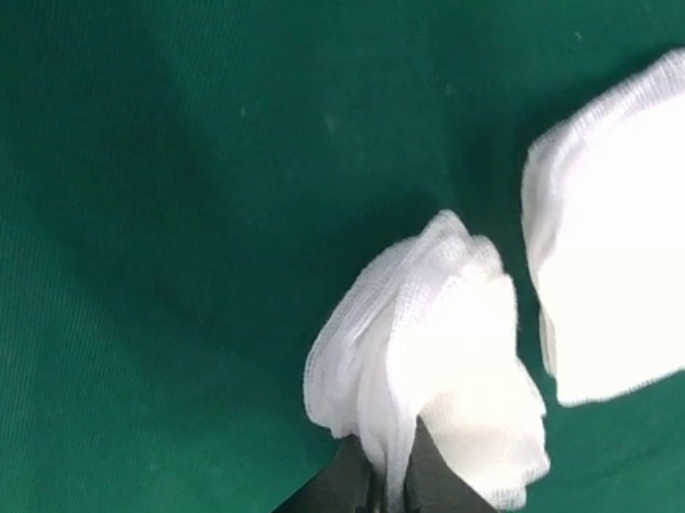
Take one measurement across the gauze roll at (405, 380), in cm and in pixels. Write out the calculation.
Physical size: about 4.8 cm
Opposite edges: (306, 409), (515, 349)
Size in pixels = sqrt((515 - 306)^2 + (409 - 349)^2) = 217 px
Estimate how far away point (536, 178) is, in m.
0.12
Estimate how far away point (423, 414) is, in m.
0.14
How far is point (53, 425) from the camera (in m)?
0.14
